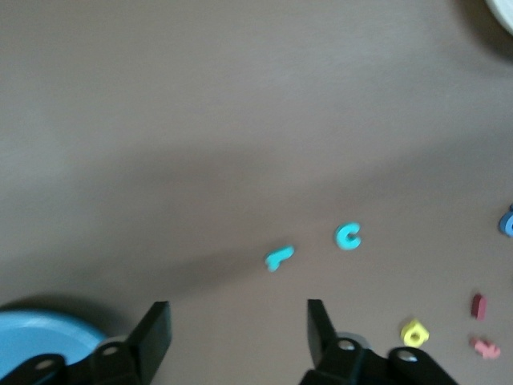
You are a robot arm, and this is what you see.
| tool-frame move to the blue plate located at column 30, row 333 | 212 millimetres to the left / 83 millimetres down / 129 millimetres forward |
